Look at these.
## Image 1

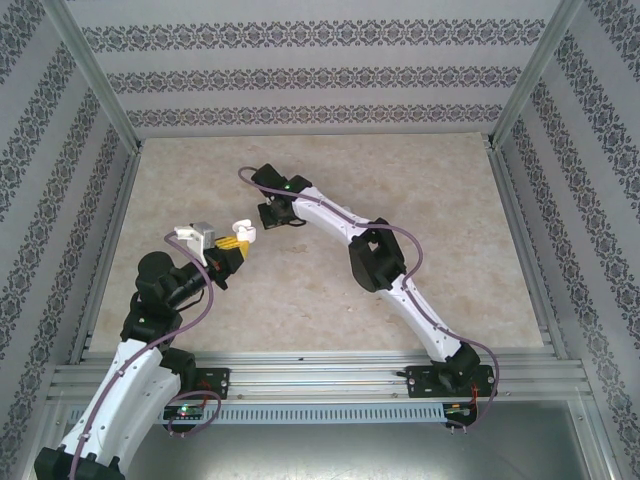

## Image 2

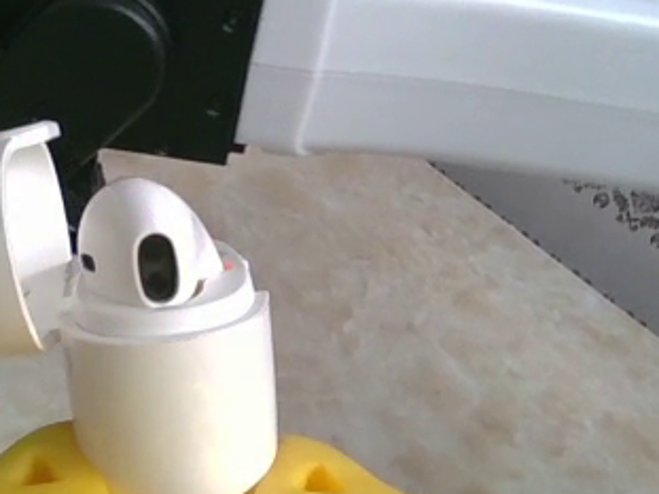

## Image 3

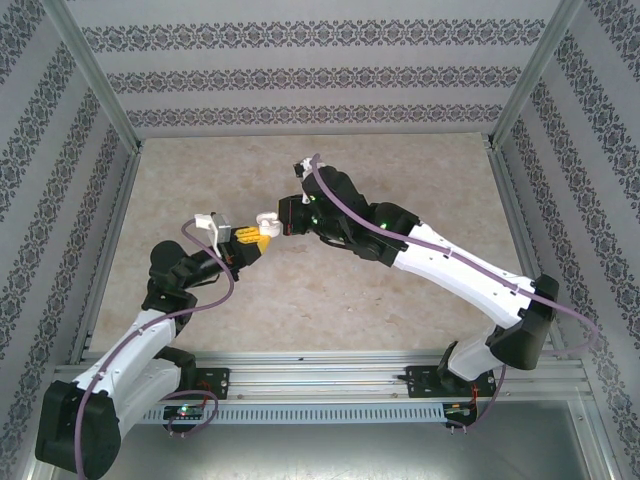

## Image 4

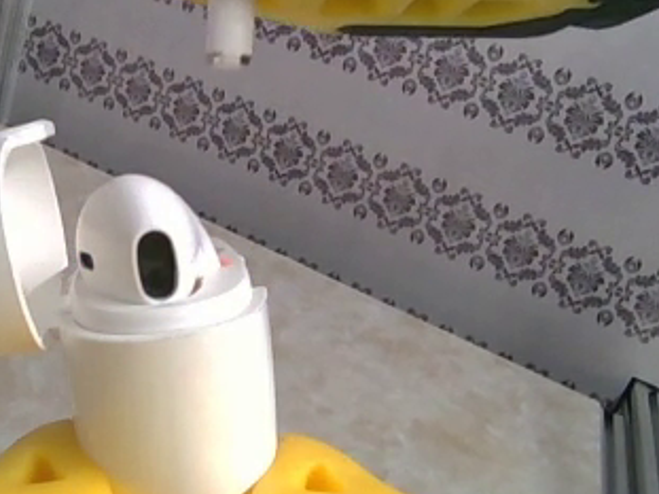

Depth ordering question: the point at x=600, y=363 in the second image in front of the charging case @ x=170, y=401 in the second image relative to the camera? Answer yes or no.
No

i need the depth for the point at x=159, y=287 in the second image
Around 7.5 centimeters

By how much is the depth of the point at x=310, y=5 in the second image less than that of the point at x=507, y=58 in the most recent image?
57.2 centimeters

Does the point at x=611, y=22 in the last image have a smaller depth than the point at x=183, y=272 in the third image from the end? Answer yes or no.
No

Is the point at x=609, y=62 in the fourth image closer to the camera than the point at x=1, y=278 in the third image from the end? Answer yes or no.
No

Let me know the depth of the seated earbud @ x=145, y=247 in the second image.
Around 7.5 centimeters

